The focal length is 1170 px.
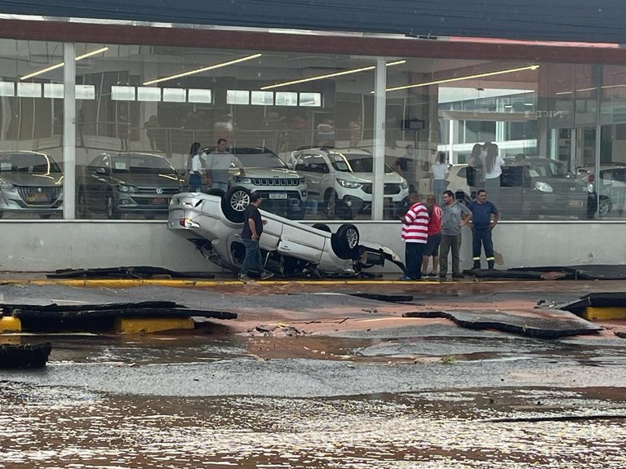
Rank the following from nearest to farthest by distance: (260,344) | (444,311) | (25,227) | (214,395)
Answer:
1. (214,395)
2. (260,344)
3. (444,311)
4. (25,227)

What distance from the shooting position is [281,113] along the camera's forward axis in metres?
25.1

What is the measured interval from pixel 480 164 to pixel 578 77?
3102 millimetres

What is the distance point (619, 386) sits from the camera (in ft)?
33.5

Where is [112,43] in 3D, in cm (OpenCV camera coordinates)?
(-406, -386, 2366)

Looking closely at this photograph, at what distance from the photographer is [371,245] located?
23457mm

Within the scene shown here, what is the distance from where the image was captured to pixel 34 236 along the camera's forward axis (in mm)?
22868

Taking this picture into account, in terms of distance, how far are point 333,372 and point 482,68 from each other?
1657 cm

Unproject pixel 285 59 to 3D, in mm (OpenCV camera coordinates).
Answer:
(-588, -3693, 24818)

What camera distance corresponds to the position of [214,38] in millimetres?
24057

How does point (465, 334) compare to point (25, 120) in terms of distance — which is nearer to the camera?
point (465, 334)

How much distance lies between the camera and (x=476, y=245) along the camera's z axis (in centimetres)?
2500

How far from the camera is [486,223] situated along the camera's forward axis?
24838 mm

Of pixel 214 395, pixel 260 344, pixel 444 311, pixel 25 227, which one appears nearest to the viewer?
pixel 214 395

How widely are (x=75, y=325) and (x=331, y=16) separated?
46621 millimetres

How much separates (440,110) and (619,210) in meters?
4.73

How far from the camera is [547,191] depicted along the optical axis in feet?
86.9

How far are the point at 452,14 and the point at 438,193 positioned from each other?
35.7 meters

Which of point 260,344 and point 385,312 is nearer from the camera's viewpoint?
point 260,344

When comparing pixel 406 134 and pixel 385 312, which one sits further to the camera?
pixel 406 134

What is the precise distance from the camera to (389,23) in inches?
2369

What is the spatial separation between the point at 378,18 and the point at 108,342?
159ft

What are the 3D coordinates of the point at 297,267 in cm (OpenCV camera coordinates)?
(-30, 66, 2293)
